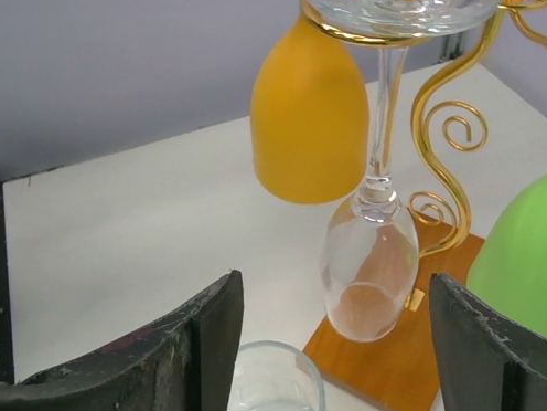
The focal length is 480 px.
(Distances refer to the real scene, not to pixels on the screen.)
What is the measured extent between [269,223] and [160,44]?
11.13 inches

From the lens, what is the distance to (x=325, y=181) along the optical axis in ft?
1.027

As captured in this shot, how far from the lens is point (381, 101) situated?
19.1 centimetres

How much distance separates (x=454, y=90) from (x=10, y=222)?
0.610 metres

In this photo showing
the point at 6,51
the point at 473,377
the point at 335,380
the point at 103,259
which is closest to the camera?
the point at 473,377

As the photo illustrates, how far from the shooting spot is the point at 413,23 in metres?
0.148

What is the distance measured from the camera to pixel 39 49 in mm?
603

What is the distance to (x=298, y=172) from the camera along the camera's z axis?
308mm

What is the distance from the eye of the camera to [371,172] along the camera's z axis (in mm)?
223

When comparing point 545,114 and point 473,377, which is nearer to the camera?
point 473,377

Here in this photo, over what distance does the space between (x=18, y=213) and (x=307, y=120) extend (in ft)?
1.446

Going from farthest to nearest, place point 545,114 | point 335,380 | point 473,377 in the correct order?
point 545,114
point 335,380
point 473,377

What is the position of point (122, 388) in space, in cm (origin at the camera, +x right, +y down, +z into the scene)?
(-2.1, 2.6, 7.1)

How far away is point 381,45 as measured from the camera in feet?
0.514

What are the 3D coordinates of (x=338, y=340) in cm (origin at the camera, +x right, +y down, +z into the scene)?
(5.9, 12.2, 42.4)

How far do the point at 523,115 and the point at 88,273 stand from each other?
23.45 inches

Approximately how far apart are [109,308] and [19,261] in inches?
4.95

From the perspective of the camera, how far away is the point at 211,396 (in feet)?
0.372

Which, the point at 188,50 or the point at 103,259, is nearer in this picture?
the point at 103,259

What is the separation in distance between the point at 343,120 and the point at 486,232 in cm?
31.1

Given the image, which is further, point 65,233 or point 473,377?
point 65,233

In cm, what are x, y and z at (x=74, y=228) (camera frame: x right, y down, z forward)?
(-21.8, 2.6, 57.0)

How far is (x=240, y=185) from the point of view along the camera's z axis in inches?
23.41
